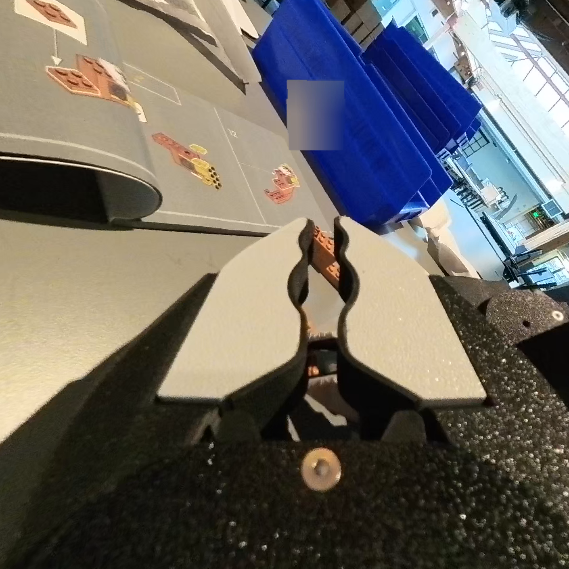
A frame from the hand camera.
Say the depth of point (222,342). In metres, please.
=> 0.078 m
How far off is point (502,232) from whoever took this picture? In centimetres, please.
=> 450.8 cm
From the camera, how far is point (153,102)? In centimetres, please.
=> 21.0 cm
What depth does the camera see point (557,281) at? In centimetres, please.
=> 428.5 cm
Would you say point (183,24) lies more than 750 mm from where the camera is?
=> No
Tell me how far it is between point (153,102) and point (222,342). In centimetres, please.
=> 19.9 cm
